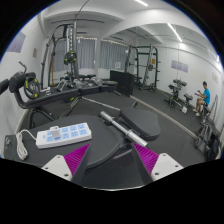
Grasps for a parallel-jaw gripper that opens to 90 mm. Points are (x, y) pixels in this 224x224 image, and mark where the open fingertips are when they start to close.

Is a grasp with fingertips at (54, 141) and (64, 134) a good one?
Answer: No

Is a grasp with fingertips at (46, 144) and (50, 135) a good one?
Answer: No

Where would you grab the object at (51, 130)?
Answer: [[51, 137], [61, 130]]

